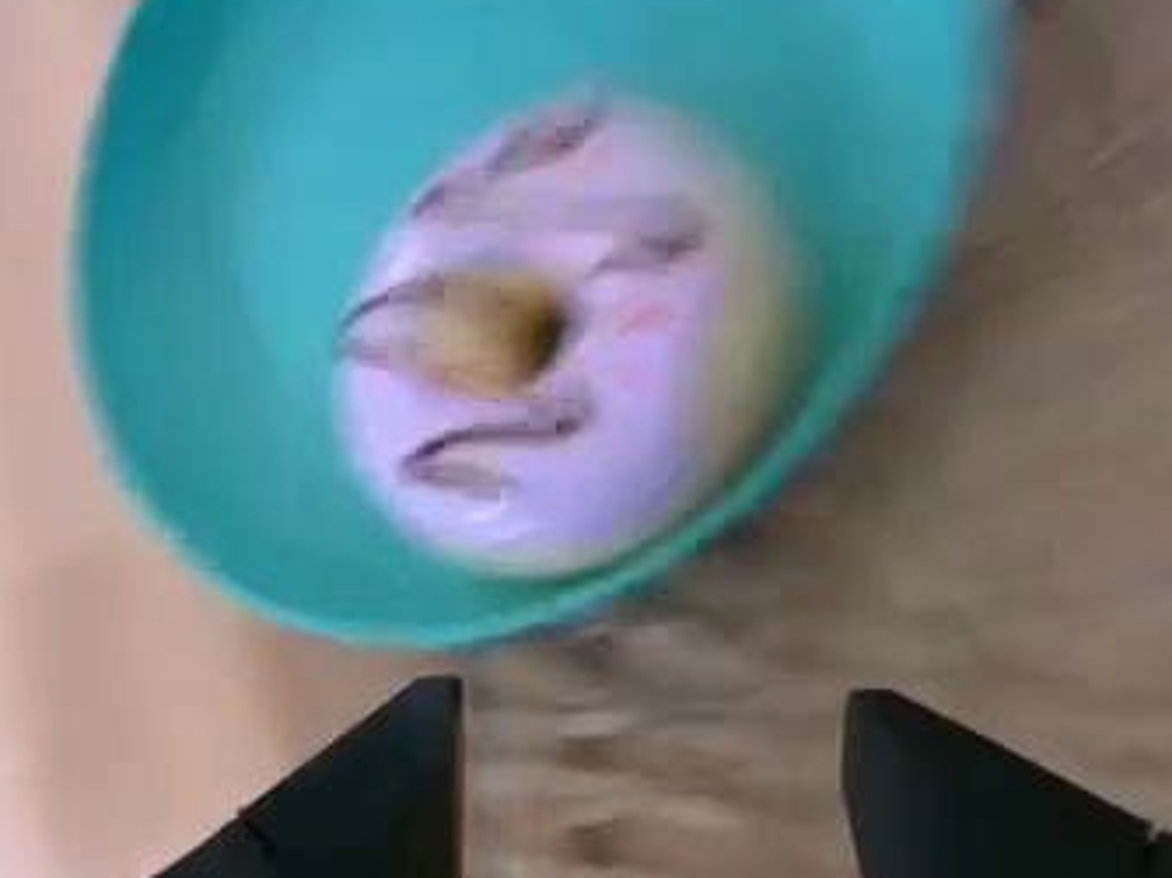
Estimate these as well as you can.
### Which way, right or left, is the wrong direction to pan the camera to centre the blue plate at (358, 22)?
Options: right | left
right

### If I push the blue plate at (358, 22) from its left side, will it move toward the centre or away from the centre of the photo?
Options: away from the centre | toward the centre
toward the centre

